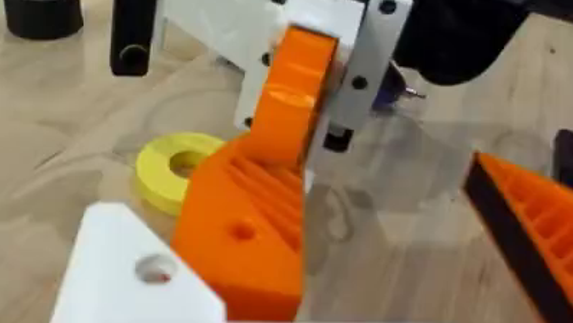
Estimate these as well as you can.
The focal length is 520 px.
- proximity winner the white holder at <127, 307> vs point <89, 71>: The white holder at <127, 307>
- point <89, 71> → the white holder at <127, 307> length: 464 millimetres
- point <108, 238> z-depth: 138 millimetres
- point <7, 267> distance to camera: 327 millimetres
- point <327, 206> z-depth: 435 millimetres
